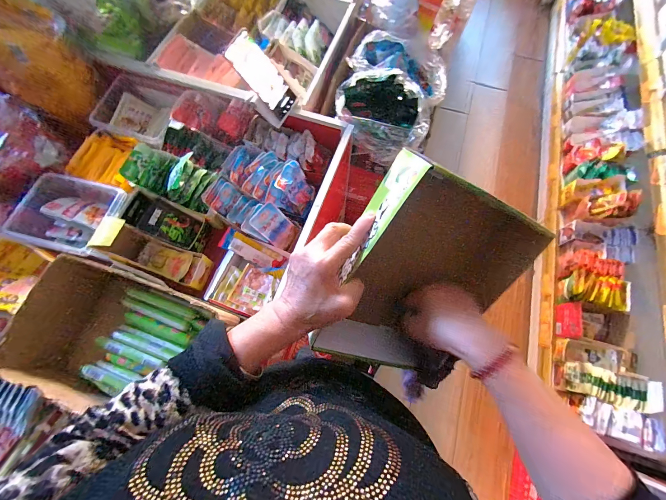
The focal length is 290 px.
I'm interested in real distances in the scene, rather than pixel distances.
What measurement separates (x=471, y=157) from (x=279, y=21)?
1296mm

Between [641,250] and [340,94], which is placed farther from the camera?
[641,250]

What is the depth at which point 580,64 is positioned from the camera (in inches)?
66.76

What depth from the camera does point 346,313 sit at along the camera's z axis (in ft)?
0.918

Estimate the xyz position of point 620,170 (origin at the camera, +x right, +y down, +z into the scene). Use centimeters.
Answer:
(127.1, -35.2, 127.3)

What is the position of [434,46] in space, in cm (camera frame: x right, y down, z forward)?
(31.1, -62.2, 88.2)

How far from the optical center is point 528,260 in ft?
1.049

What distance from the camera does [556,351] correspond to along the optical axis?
1089mm

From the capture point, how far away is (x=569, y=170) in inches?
54.44

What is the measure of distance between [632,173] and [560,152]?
322 mm

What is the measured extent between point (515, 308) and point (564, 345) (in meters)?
0.236

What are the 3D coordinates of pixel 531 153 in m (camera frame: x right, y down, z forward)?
(1.114, -0.538, 1.616)

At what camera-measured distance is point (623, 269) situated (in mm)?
1096

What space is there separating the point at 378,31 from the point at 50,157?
2.967 feet

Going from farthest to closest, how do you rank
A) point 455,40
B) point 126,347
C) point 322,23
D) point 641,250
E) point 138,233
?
1. point 455,40
2. point 641,250
3. point 322,23
4. point 138,233
5. point 126,347

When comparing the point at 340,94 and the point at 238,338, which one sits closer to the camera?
the point at 238,338

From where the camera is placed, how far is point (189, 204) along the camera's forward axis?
0.664 metres

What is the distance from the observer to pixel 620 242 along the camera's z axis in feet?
3.768

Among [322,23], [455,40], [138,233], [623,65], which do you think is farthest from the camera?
[623,65]

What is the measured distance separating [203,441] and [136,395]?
0.403 feet

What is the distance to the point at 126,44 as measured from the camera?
0.762 m

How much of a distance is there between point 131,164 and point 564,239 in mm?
1560

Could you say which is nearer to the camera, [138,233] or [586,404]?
[138,233]
